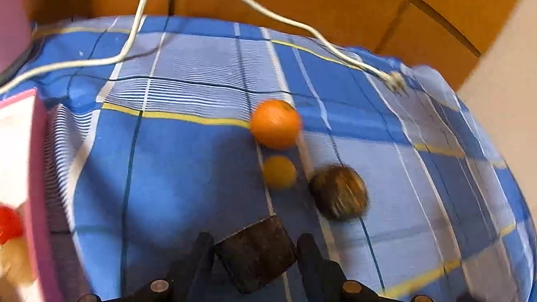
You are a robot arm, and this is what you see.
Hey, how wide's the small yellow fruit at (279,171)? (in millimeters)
24 mm

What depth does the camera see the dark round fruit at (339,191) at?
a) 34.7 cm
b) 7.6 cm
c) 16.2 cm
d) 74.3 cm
c

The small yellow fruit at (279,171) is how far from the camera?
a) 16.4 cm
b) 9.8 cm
a

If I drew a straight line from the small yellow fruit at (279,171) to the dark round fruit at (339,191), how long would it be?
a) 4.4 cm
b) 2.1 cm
a

